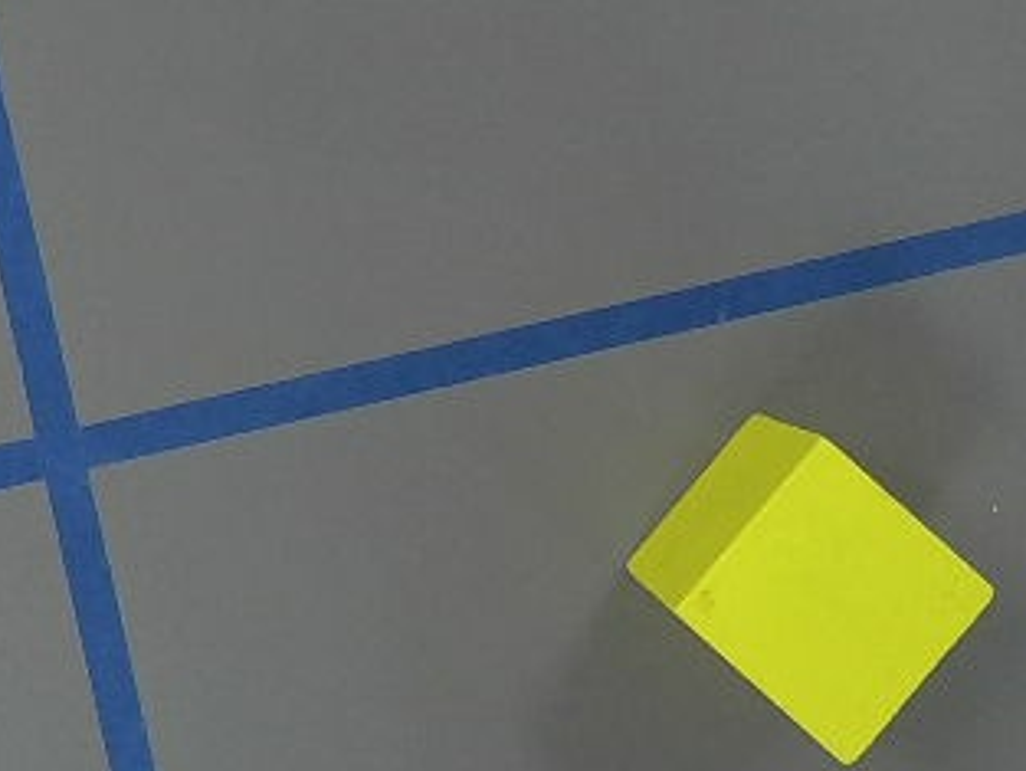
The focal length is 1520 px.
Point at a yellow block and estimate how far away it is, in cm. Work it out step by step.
Position in the image: (781, 559)
Endpoints: (699, 479), (924, 680)
Span in pixels = sqrt((924 - 699)^2 + (680 - 479)^2) = 302 px
Actual span ≈ 6.5 cm
Distance from the camera = focal length * actual span / span in pixels = 1520 * 6.5 / 302 = 32.7 cm
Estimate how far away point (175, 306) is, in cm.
35.4
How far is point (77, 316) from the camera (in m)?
0.35
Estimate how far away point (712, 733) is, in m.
0.37
